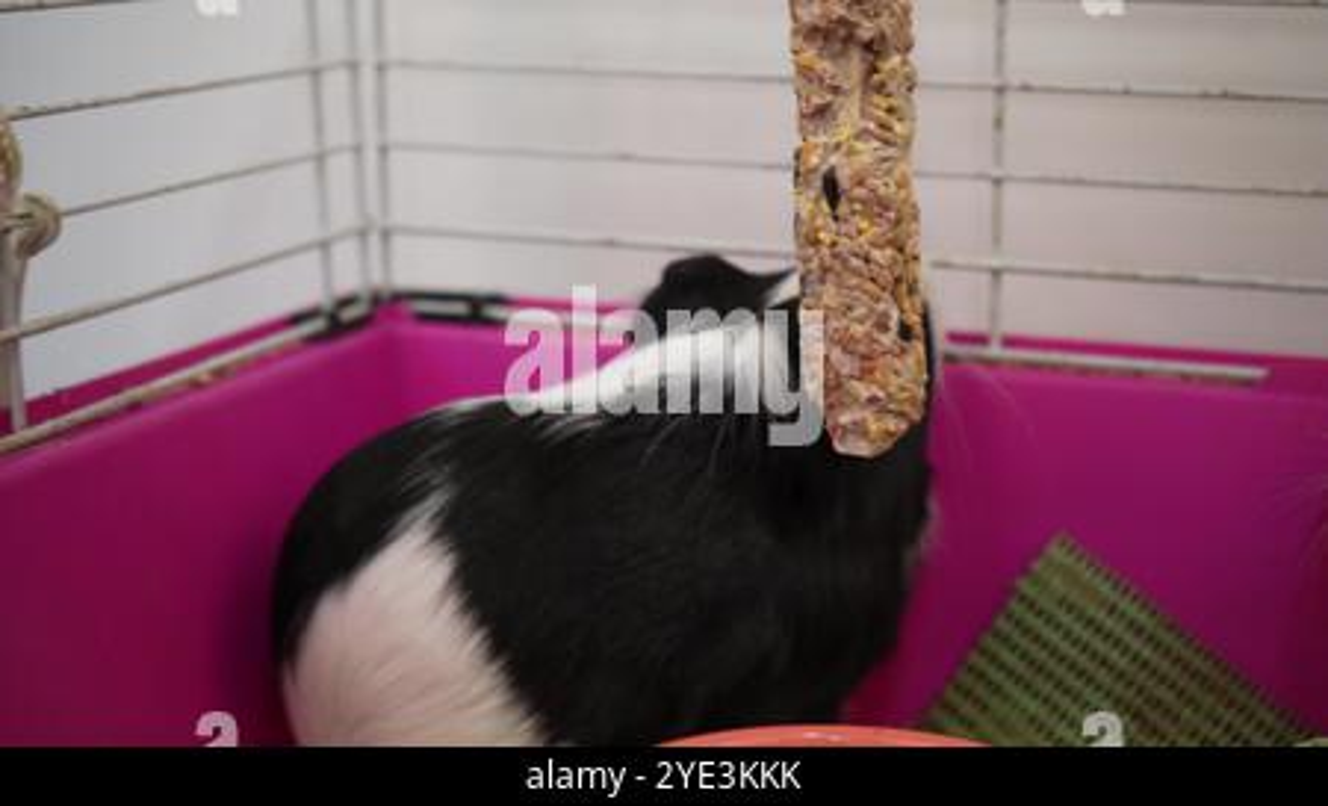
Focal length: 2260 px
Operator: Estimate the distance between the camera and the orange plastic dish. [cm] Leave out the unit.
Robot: 62.1
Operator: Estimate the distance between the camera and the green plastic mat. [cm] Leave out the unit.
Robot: 77.5
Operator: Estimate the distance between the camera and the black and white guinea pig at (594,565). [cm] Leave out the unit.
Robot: 72.0
